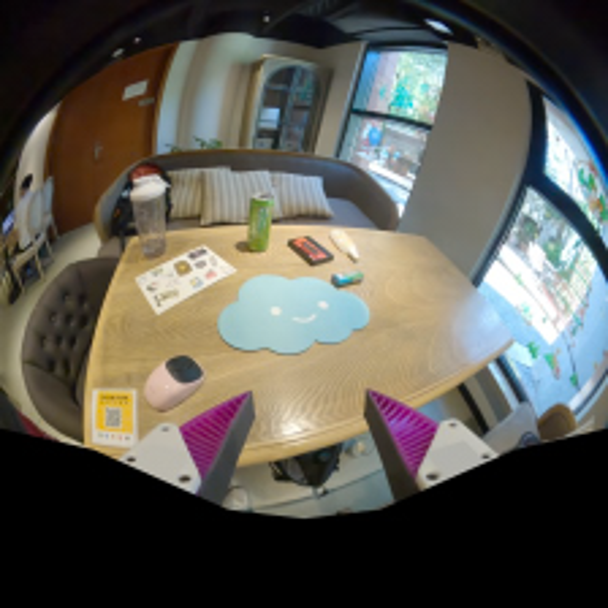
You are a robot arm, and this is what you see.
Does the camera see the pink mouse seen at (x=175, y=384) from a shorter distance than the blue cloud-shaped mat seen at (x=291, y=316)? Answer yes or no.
yes

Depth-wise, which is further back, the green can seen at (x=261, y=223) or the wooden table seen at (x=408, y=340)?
the green can

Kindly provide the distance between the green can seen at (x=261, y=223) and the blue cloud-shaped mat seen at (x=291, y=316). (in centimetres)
about 25.0 cm

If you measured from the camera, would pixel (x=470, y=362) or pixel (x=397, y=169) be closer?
pixel (x=470, y=362)

